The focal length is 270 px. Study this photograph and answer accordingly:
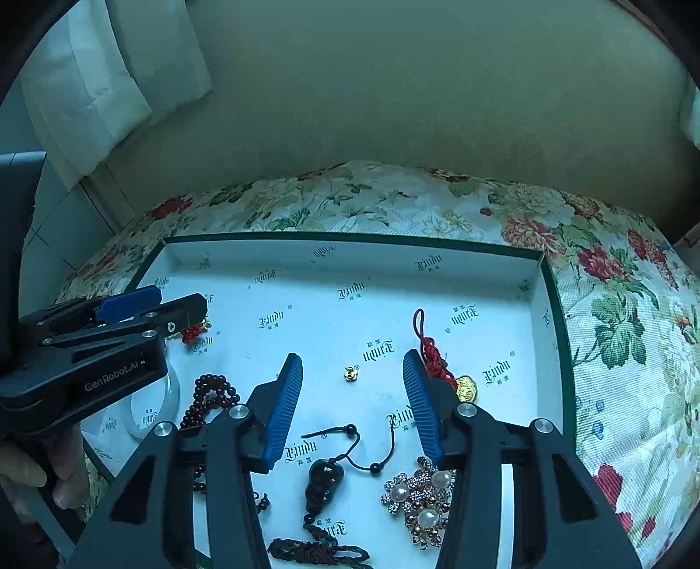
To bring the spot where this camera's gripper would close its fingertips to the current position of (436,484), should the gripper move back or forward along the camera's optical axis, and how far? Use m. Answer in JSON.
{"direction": "back", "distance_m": 0.037}

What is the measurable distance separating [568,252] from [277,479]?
0.301 metres

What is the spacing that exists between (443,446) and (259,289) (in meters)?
0.172

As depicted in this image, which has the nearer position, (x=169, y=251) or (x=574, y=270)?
(x=574, y=270)

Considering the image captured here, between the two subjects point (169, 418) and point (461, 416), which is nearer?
point (461, 416)

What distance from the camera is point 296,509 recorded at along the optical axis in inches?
4.12

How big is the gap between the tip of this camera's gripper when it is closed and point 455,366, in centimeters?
5.9

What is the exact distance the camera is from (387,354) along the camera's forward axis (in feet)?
0.502

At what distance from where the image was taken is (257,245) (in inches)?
7.64

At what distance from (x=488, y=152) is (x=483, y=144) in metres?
0.015

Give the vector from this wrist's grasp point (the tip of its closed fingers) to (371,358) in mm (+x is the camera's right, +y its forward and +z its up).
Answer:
(9, 24, -1)

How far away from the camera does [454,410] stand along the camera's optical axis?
0.075 metres

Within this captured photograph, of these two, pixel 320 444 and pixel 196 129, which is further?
pixel 196 129

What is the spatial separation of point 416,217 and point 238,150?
32.6cm

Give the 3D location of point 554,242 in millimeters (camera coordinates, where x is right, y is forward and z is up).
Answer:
(200, 209, 50)

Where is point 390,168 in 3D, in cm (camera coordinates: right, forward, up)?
(4.4, 28.7, 14.5)

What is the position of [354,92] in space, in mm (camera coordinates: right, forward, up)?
(1, 285, 268)

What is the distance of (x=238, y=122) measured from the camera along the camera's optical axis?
32.8 cm

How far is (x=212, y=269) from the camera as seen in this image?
0.222 meters

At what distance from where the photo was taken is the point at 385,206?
241 mm

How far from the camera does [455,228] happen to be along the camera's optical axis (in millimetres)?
222

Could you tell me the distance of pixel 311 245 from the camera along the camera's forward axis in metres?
0.182

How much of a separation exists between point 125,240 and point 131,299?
0.356 metres

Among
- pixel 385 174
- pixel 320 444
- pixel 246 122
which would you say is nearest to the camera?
pixel 320 444

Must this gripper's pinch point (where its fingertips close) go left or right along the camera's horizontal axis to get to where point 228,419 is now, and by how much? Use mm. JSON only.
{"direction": "left", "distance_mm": 39}

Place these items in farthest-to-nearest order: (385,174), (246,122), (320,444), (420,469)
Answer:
(246,122) → (385,174) → (320,444) → (420,469)

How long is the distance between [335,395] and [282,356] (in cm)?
4.3
